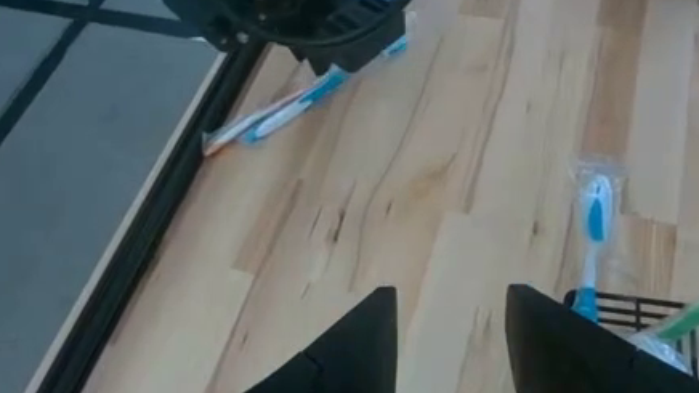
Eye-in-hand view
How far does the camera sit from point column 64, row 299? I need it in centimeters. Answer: approx. 150.1 cm
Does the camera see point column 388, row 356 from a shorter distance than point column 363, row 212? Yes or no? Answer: yes
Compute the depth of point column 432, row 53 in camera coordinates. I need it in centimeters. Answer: approx. 49.8 cm
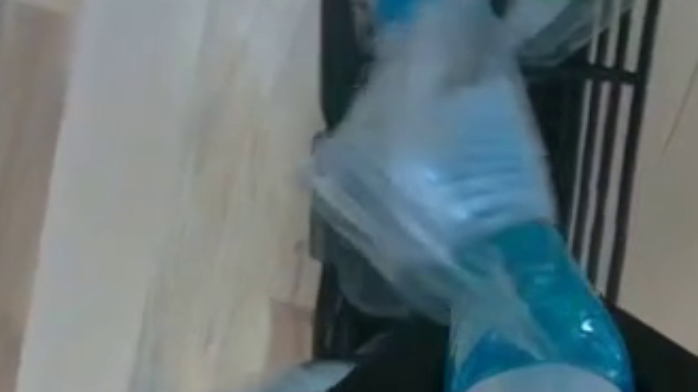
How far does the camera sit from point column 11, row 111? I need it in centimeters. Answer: approx. 27.3 cm
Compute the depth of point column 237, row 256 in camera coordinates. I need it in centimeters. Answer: approx. 27.6 cm
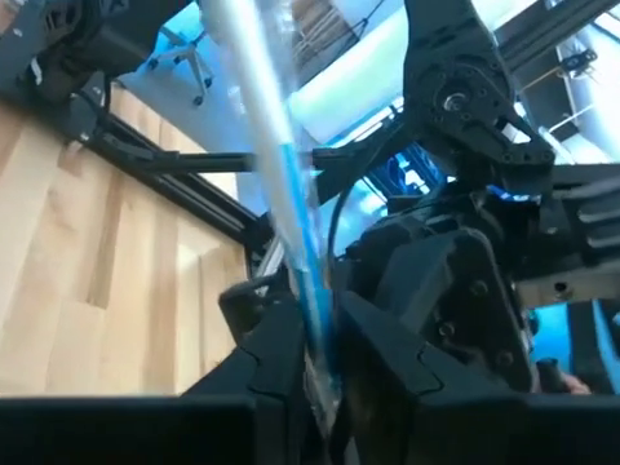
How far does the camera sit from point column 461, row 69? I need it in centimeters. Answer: approx. 22.0 cm
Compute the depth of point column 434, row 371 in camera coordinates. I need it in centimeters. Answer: approx. 6.6 cm
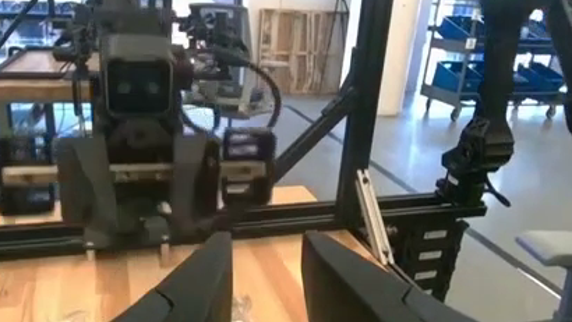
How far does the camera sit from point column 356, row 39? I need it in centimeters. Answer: approx. 68.7 cm
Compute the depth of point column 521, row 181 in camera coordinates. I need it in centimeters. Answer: approx. 361.9 cm
